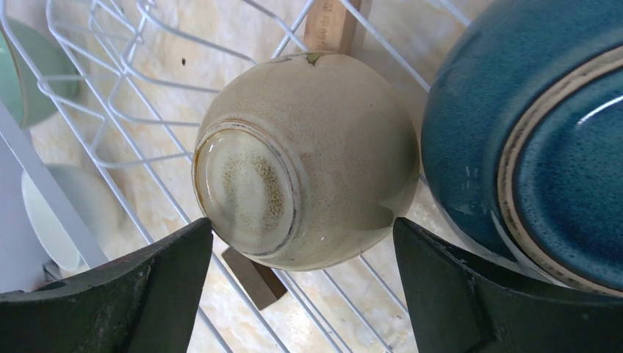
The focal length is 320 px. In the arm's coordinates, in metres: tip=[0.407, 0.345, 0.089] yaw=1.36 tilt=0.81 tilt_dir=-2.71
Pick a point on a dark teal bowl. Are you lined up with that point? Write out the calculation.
Dark teal bowl: pixel (522, 129)
Where the gripper would land if lowered straight down: (303, 222)
Offset right in the picture ≈ 0.079 m
Offset up in the picture ≈ 0.051 m
Picture right, in the arm's axes = (cos(yaw), sin(yaw)) = (cos(1.36), sin(1.36)) = (0.209, 0.978)
Picture up, in the arm's axes = (-sin(yaw), cos(yaw)) = (-0.978, 0.209)
Move = offset right × picture right + offset up × picture up = 0.079 × (0.209, 0.978) + 0.051 × (-0.978, 0.209) = (-0.033, 0.088) m
Target = tip + move = (0.407, 0.345) + (-0.033, 0.088) = (0.374, 0.433) m
Length of the move = √((-0.033)² + 0.088²) = 0.094 m
Lined up (within 0.02 m)? 0.094 ≥ 0.02, so no
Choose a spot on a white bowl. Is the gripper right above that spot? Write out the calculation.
White bowl: pixel (89, 195)
Where the gripper would land if lowered straight down: (303, 222)
Offset right in the picture ≈ -0.291 m
Offset up in the picture ≈ -0.047 m, after correcting for the viewing angle (in raw pixels, the point is above the landing spot)
Picture right, in the arm's axes = (cos(yaw), sin(yaw)) = (cos(1.36), sin(1.36)) = (0.209, 0.978)
Picture up, in the arm's axes = (-sin(yaw), cos(yaw)) = (-0.978, 0.209)
Move = offset right × picture right + offset up × picture up = -0.291 × (0.209, 0.978) + (-0.047) × (-0.978, 0.209) = (-0.015, -0.294) m
Target = tip + move = (0.407, 0.345) + (-0.015, -0.294) = (0.392, 0.051) m
Length of the move = √((-0.015)² + (-0.294)²) = 0.294 m
Lined up (within 0.02 m)? 0.294 ≥ 0.02, so no
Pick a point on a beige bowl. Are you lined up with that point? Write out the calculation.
Beige bowl: pixel (305, 165)
Where the gripper would land if lowered straight down: (303, 222)
Offset right in the picture ≈ 0.014 m
Offset up in the picture ≈ 0.033 m
Picture right, in the arm's axes = (cos(yaw), sin(yaw)) = (cos(1.36), sin(1.36)) = (0.209, 0.978)
Picture up, in the arm's axes = (-sin(yaw), cos(yaw)) = (-0.978, 0.209)
Move = offset right × picture right + offset up × picture up = 0.014 × (0.209, 0.978) + 0.033 × (-0.978, 0.209) = (-0.029, 0.021) m
Target = tip + move = (0.407, 0.345) + (-0.029, 0.021) = (0.378, 0.366) m
Length of the move = √((-0.029)² + 0.021²) = 0.036 m
Lined up (within 0.02 m)? 0.036 ≥ 0.02, so no
